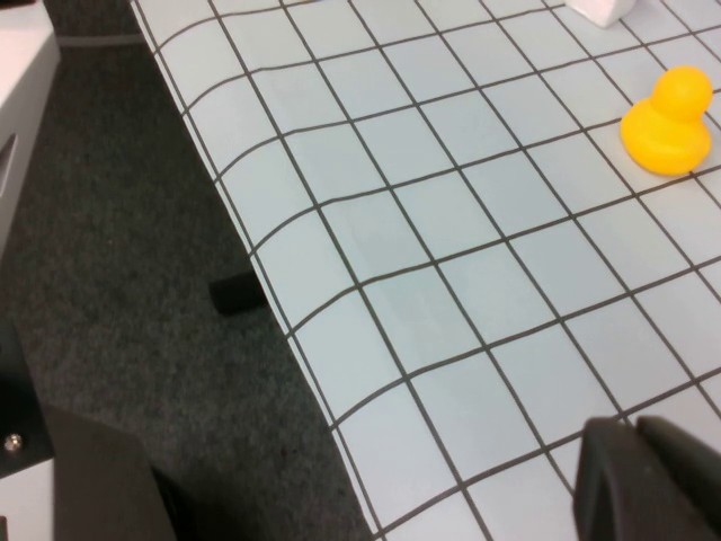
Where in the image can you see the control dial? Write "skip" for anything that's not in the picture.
skip

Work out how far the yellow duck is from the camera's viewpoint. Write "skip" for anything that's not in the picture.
~34.4 centimeters

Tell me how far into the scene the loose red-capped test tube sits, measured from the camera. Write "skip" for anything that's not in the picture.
skip

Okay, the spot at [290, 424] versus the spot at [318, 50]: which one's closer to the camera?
The spot at [318, 50]

